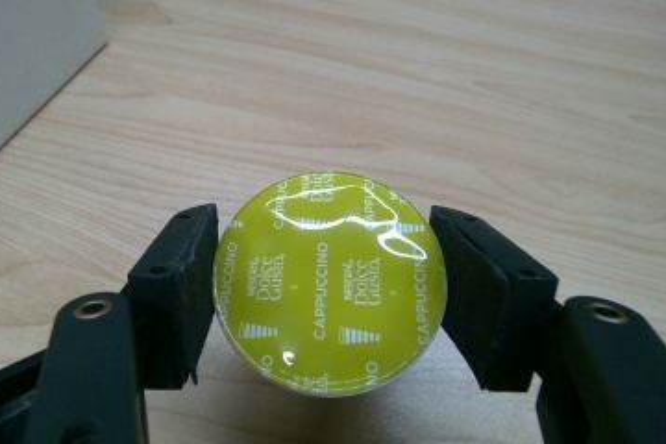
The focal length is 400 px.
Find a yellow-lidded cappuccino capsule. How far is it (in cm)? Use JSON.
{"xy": [330, 271], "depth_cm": 8.7}
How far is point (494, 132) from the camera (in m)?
0.191
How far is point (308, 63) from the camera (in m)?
0.216
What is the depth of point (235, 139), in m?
0.182
